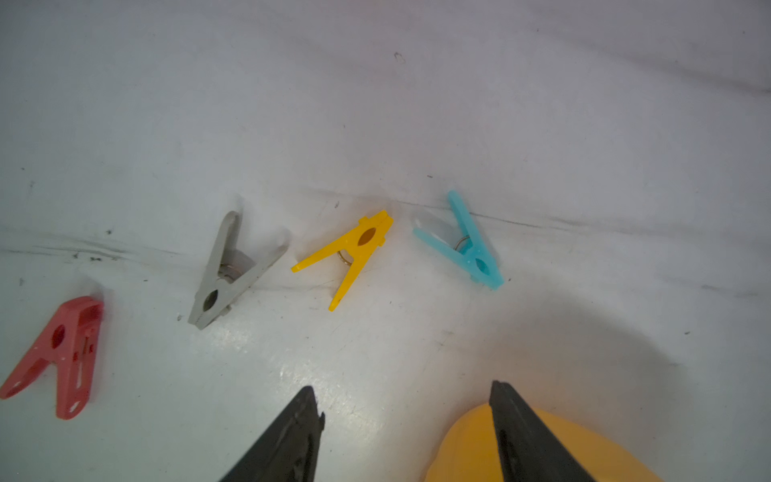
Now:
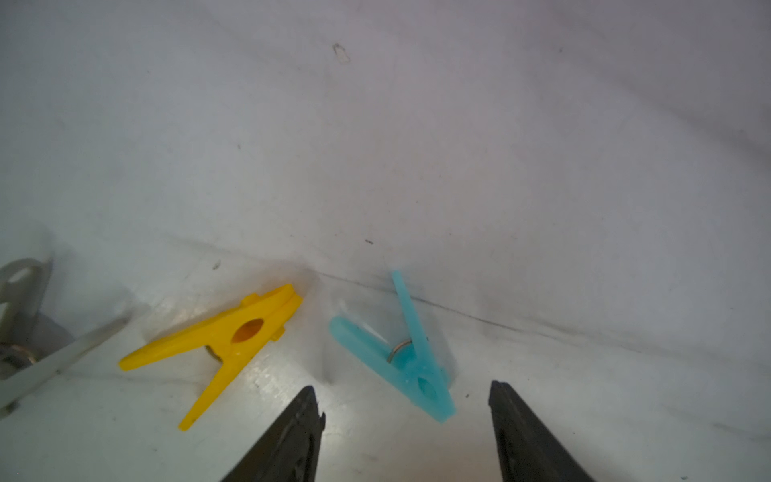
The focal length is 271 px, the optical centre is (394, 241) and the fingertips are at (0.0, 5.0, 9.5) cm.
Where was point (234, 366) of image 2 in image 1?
[359, 264]
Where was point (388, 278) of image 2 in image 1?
[446, 199]
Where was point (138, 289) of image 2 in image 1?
[291, 227]
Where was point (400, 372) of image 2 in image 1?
[463, 255]
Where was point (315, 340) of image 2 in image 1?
[402, 249]
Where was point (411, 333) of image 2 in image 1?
[468, 231]
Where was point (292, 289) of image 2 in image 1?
[386, 213]
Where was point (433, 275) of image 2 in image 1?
[475, 193]
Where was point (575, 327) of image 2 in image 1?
[579, 220]
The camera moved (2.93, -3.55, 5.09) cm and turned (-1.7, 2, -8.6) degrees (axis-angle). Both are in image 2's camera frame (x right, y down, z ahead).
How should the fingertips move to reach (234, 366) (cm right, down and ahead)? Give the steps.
In image 1: (359, 264)
Lens distortion: small
Corrected for the turn = (359, 264) rotated by (1.7, -2, 8.6) degrees = (347, 250)
Shift in y = 250 - 366 = -116 px
Pixels from centre = 250 - 241 = 9 px
Depth = (focal length × move down - pixels from centre × move ahead) / shift = (271 × (-3.55) - 9 × 5.09) / (-116) = (-962.05 - 45.81) / (-116) = -1007.86 / (-116) = 8.7 cm
Right of the camera ≈ -5.2 cm
Down from the camera ≈ 3.8 cm
From the fingertips = (right, down, depth) - fingertips = (-5.2, 3.8, 8.7) - (0.0, 5.0, 9.5) = (-5.2, -1.2, -0.8) cm
Would closing now pinch that exact spot? no
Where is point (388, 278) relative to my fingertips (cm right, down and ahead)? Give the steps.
In image 1: (446, 199)
Lens distortion: small, but non-square pixels can throw off triangulation
Estimated depth ≈ 10.3 cm
Right of the camera = (x - centre x) × depth / focal length = (388 - 394) × 10.3 / 271 = -0.2 cm
Down from the camera = (y - centre y) × depth / focal length = (278 - 241) × 10.3 / 271 = 1.4 cm
From the fingertips = (right, down, depth) - fingertips = (-0.2, 1.4, 10.3) - (0.0, 5.0, 9.5) = (-0.2, -3.6, 0.8) cm
Would closing now pinch that exact spot? no
